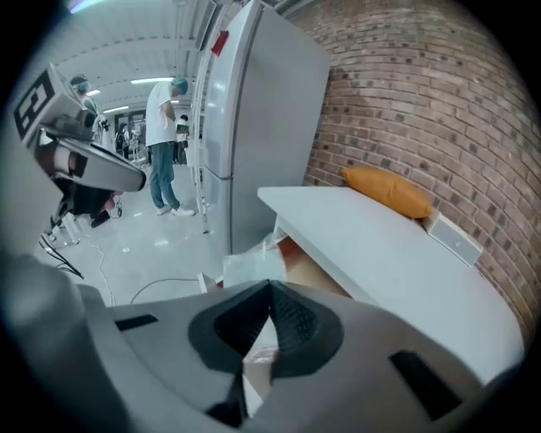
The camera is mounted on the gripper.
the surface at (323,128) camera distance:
68.4 centimeters
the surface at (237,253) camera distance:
81.4 centimeters
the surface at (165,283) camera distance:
66.2 centimeters
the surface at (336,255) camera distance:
15.0 centimeters
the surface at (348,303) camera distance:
6.1 centimeters
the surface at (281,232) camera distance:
34.9 centimeters
